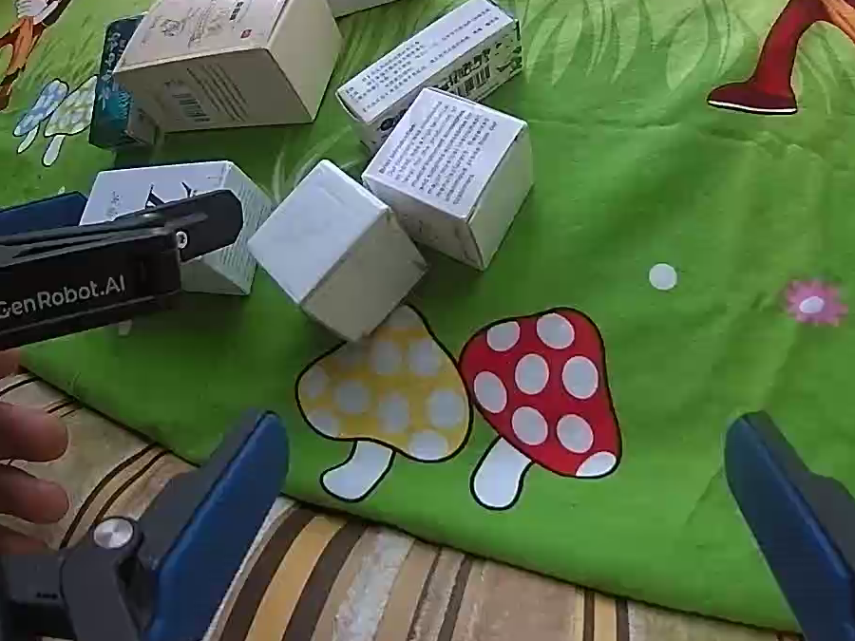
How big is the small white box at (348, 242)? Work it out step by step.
Physical size ≈ 4.0 cm
Edge pixels: (294, 302), (385, 204)
Size in pixels = √((385 − 294)² + (302 − 204)²) = 134 px
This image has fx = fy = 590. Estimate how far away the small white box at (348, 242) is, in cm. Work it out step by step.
Distance from the camera = focal length × physical size / size in pixels = 590 × 4.0 / 134 = 17.6 cm
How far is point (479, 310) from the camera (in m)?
0.203
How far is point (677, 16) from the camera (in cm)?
24.9
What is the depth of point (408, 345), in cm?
20.0
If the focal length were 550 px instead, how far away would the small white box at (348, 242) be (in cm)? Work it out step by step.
Distance from the camera = focal length × physical size / size in pixels = 550 × 4.0 / 134 = 16.4 cm
